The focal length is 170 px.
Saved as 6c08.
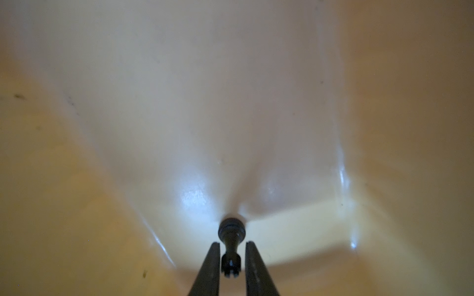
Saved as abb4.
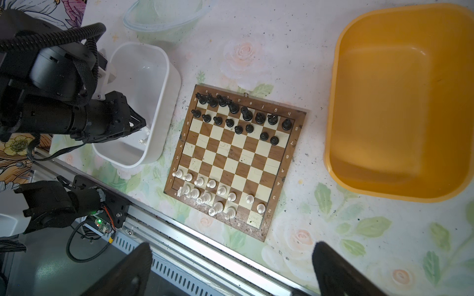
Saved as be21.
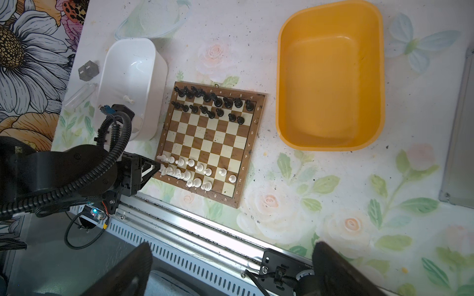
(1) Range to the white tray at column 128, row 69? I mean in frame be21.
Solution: I'd estimate 19.4 inches.
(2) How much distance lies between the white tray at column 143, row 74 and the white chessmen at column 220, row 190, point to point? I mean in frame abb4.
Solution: Around 13.7 inches.
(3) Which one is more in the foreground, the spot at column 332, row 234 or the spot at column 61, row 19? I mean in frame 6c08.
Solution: The spot at column 61, row 19 is closer to the camera.
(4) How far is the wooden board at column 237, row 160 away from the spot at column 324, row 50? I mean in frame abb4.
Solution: I'd say 10.0 inches.
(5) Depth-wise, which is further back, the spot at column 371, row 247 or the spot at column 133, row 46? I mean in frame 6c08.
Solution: The more distant is the spot at column 371, row 247.
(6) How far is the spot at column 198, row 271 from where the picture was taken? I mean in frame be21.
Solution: The spot at column 198, row 271 sits about 15.2 inches away.
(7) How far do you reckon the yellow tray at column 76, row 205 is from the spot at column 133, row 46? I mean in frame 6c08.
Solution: I get 3.1 inches.
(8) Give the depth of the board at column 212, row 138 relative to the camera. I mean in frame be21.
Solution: It's 15.2 inches away.
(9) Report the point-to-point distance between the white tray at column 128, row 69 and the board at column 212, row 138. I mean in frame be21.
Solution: Roughly 13.7 inches.
